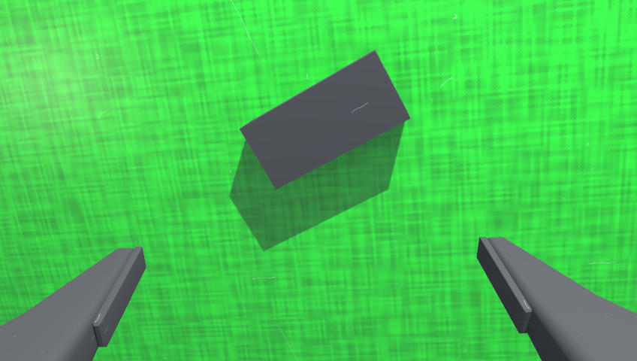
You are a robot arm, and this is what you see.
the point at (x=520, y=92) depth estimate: 339 millimetres
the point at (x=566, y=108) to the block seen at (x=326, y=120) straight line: 167 millimetres
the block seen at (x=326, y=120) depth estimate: 327 millimetres
